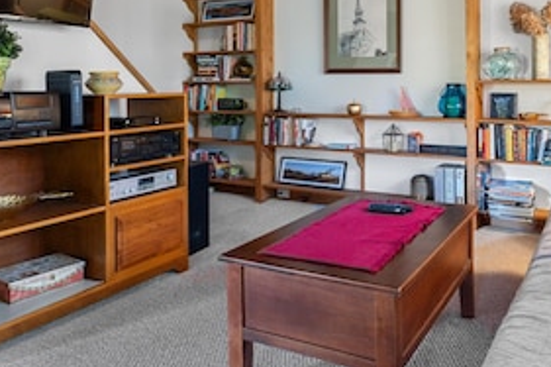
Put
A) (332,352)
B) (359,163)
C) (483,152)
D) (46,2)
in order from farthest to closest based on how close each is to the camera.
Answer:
(359,163)
(483,152)
(46,2)
(332,352)

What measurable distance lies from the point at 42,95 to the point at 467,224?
1885 mm

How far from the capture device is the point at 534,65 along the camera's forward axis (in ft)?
10.6

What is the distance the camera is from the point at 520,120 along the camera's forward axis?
3297mm

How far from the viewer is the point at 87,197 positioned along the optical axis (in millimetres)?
2634

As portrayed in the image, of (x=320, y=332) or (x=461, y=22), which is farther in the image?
(x=461, y=22)

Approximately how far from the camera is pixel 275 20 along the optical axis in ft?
14.2

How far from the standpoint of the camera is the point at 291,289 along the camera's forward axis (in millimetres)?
1570

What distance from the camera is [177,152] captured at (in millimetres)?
2903

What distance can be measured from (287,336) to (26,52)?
2.07m

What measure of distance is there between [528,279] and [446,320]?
2.60ft

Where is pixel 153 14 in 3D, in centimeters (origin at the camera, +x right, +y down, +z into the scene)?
(-100, -143, 423)

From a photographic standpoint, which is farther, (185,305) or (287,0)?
(287,0)

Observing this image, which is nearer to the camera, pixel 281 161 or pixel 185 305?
pixel 185 305

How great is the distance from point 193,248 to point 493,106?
2.24 m

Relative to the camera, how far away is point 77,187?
2678 millimetres

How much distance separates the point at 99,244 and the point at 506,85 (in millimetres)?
2783

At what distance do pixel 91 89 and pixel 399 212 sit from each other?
62.5 inches

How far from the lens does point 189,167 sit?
3.13 meters

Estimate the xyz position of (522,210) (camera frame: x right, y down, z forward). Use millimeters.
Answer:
(1687, 176, 3364)

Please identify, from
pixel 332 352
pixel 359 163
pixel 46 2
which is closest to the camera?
pixel 332 352

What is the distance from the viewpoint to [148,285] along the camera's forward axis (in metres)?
2.82

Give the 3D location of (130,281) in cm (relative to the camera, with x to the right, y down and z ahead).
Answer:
(-69, 45, 273)
